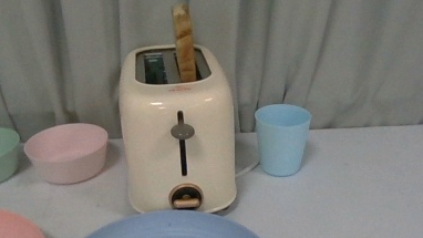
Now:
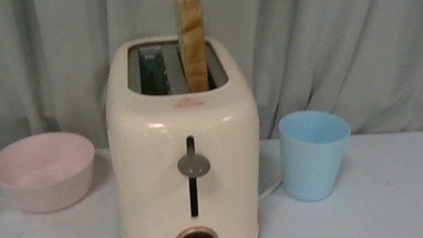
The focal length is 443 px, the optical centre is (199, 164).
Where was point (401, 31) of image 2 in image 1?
[355, 41]
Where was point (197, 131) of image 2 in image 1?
[186, 108]
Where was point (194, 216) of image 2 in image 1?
[184, 175]
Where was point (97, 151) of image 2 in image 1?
[110, 139]
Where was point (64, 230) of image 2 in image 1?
[83, 196]
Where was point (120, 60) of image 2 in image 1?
[129, 61]
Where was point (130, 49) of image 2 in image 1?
[137, 54]
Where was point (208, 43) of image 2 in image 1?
[198, 49]
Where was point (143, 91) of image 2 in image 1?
[146, 82]
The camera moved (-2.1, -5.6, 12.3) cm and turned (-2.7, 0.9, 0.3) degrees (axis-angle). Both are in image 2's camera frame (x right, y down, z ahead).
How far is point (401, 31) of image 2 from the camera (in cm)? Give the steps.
Match in image 1: (355, 41)
Lens distortion: small
Corrected for the turn = (355, 41) rotated by (2.7, -0.9, -0.3) degrees = (349, 18)
Shift in x = 349 - 401 = -52 px
Pixels from centre = 349 - 199 = 150 px
Depth = (focal length * move right - pixels from centre * move ahead) / shift = (443 * (-2.1) - 150 * 12.3) / (-52) = (-930.3 - 1845) / (-52) = -2775.3 / (-52) = 53.4 cm
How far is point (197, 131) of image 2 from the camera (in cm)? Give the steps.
Match in image 1: (186, 108)
Lens distortion: small
Corrected for the turn = (186, 108) rotated by (2.7, -0.9, -0.3) degrees = (179, 87)
Shift in y = 87 - 131 = -44 px
Pixels from centre = 87 - 164 = -77 px
Depth = (focal length * move down - pixels from centre * move ahead) / shift = (443 * (-5.6) - (-77) * 12.3) / (-44) = (-2480.8 - (-947.1)) / (-44) = -1533.7 / (-44) = 34.9 cm
